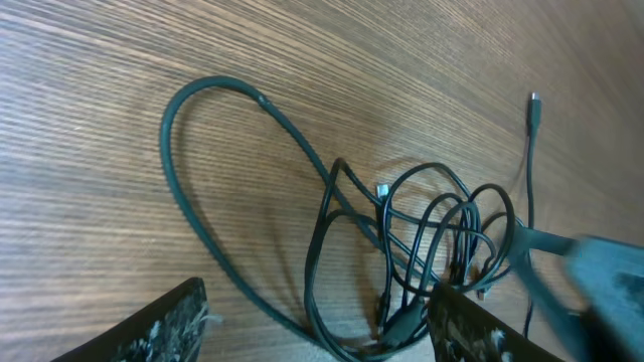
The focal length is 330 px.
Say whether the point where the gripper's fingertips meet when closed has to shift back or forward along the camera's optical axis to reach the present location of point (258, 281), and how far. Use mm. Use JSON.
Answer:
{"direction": "forward", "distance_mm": 64}

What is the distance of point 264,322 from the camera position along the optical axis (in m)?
0.16

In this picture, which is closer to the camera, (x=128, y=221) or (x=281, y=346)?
(x=128, y=221)

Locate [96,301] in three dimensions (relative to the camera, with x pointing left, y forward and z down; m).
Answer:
(0.086, 0.123, 0.045)

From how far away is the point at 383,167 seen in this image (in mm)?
203

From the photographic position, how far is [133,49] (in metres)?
0.12

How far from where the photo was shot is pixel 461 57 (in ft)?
0.79

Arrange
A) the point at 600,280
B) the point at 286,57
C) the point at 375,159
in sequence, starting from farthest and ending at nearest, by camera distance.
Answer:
the point at 375,159 > the point at 286,57 > the point at 600,280

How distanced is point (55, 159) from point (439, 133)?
0.702 feet

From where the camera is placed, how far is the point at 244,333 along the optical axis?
0.16 meters

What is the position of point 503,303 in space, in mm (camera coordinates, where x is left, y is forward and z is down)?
(-166, 296, 111)

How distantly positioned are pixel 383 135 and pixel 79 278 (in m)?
0.17

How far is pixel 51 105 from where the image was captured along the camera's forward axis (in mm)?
113

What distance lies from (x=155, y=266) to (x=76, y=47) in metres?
0.09

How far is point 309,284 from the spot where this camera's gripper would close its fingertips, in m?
0.08

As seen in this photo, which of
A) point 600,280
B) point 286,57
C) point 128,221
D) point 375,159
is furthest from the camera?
point 375,159

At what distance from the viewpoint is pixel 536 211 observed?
324 mm

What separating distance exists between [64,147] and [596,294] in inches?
7.48

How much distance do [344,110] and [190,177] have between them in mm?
90

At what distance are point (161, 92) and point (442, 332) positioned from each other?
132 mm

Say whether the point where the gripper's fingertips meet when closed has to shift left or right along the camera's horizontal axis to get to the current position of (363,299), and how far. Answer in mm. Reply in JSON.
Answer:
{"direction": "right", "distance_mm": 26}

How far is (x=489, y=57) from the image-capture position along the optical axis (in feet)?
0.86

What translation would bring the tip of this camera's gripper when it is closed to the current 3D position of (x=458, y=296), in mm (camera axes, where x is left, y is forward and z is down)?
(-35, -14, -5)

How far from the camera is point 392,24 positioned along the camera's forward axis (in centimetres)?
20.1

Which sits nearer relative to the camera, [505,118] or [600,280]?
[600,280]

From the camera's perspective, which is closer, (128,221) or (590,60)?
(128,221)

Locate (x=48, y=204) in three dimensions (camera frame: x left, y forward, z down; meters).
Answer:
(0.096, 0.114, 0.008)
